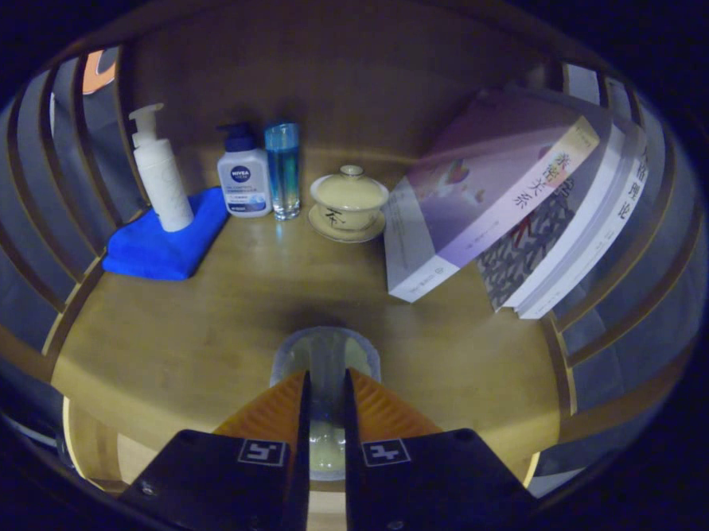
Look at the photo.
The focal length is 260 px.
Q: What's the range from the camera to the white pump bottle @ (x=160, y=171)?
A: Around 0.19m
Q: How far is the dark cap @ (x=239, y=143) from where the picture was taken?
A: Around 0.22m
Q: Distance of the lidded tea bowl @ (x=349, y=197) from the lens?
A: Around 0.24m
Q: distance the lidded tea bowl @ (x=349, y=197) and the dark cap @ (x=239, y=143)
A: Around 0.13m
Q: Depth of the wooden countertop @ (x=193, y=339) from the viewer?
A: Around 0.17m
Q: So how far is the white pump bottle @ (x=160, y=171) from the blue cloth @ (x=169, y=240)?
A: Around 0.09m
